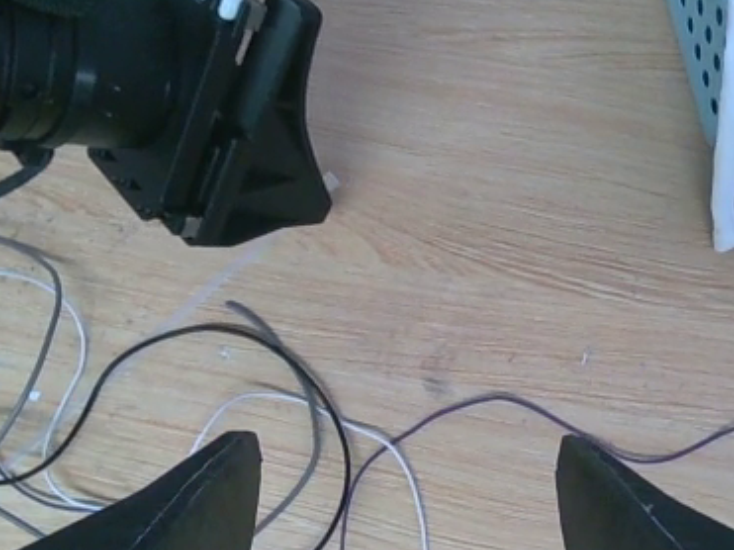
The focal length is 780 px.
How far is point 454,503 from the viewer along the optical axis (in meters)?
0.352

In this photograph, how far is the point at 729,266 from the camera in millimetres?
373

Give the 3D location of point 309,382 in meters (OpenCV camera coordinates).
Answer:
(-0.027, 0.052, 0.370)

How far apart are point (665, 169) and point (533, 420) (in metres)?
0.145

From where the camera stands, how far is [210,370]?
1.229 feet

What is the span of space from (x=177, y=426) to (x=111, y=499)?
4.5 centimetres

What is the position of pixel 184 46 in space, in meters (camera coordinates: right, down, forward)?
(-0.060, -0.075, 0.274)

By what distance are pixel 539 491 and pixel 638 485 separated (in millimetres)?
255

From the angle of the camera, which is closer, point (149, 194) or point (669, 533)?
point (669, 533)

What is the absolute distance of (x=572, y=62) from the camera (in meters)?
0.406

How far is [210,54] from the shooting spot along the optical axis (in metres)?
0.268

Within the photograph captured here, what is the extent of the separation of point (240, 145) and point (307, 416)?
13.6 cm

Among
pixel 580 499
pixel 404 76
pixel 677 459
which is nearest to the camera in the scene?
pixel 580 499

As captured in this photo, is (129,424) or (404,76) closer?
(129,424)

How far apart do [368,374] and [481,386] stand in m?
0.054

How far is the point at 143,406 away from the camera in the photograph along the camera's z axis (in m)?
0.372

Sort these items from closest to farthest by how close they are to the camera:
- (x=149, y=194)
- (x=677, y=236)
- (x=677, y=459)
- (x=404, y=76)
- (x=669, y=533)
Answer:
(x=669, y=533) → (x=149, y=194) → (x=677, y=459) → (x=677, y=236) → (x=404, y=76)

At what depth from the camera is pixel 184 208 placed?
29.9cm

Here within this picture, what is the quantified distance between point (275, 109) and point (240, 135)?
22 millimetres

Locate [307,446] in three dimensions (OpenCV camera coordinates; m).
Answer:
(-0.028, 0.081, 0.363)

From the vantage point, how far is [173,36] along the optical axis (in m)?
0.274

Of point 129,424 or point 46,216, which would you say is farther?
point 46,216

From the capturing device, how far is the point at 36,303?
0.388 metres
